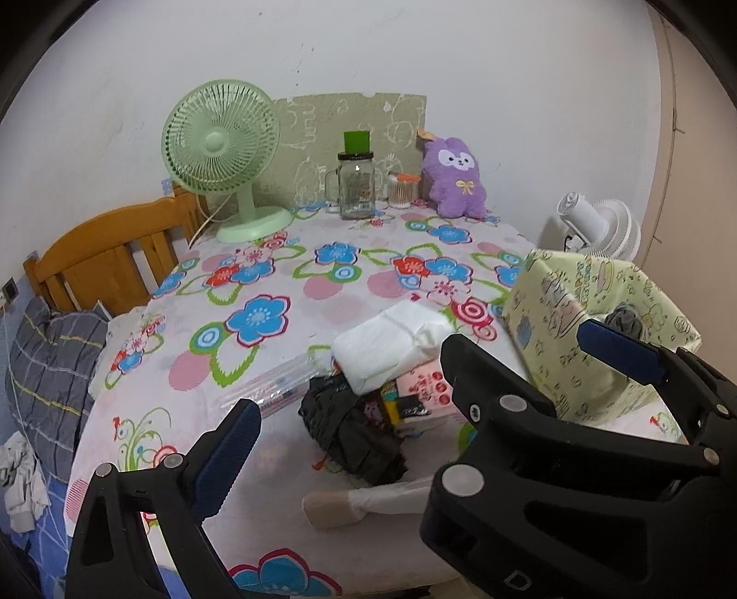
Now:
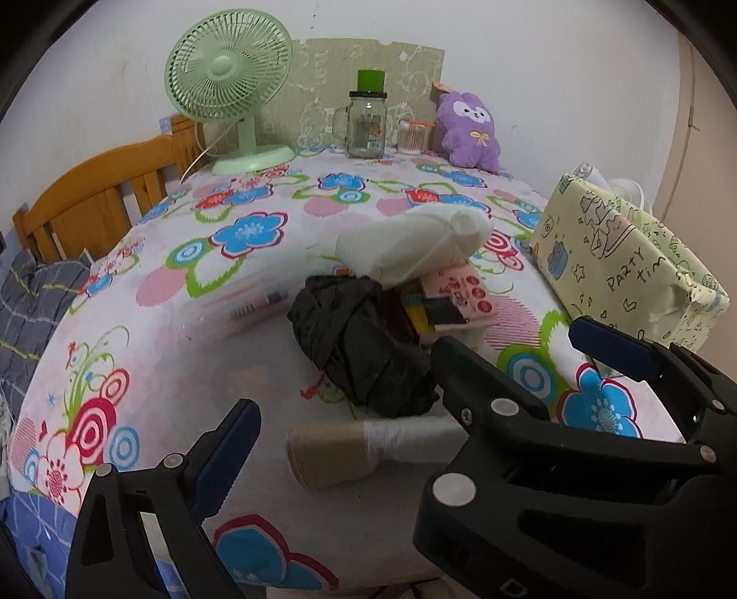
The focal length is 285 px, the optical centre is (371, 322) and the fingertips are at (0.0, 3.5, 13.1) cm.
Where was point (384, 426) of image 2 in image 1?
[361, 493]
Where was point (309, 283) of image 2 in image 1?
[312, 385]
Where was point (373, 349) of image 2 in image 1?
[359, 441]
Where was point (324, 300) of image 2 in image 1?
[323, 404]
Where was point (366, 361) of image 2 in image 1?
[355, 448]
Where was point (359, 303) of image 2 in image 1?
[347, 412]
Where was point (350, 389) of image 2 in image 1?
[345, 465]
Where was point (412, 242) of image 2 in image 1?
[387, 353]
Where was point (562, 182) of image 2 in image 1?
[528, 260]
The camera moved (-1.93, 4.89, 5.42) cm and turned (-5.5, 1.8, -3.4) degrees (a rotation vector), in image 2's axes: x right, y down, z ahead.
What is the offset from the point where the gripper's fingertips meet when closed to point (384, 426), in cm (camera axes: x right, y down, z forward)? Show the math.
Same point in image 1: (361, 493)
Lens distortion: too large to triangulate
Depth ≈ 10.6 cm
Right of the camera ≈ 0.5 cm
Down from the camera ≈ 4.1 cm
From the fingertips = (right, down, depth) - fingertips = (0.5, 4.1, 10.6) - (0.0, 3.5, 13.1) = (0.5, 0.6, -2.5) cm
Between the fingers? maybe
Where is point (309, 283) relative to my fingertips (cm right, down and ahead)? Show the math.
Same point in image 1: (312, 385)
Lens distortion: small
With the camera's turn undone = (312, 385) rotated by (5.5, -1.8, 3.4) degrees = (301, 353)
Parallax in y = 353 - 283 = 70 px
Pixels from centre = 353 - 322 = 31 px
Depth = (focal length * move down - pixels from centre * move ahead) / parallax = (285 * 4.89 - 31 * 5.42) / 70 = (1393.65 - 168.02) / 70 = 1225.63 / 70 = 17.5 cm
Right of the camera = (x - centre x) * depth / focal length = (309 - 371) * 17.5 / 285 = -3.8 cm
Down from the camera = (y - centre y) * depth / focal length = (283 - 322) * 17.5 / 285 = -2.4 cm
From the fingertips = (right, down, depth) - fingertips = (-3.8, -2.4, 17.5) - (0.0, 3.5, 13.1) = (-3.8, -5.9, 4.4) cm
Between the fingers? no
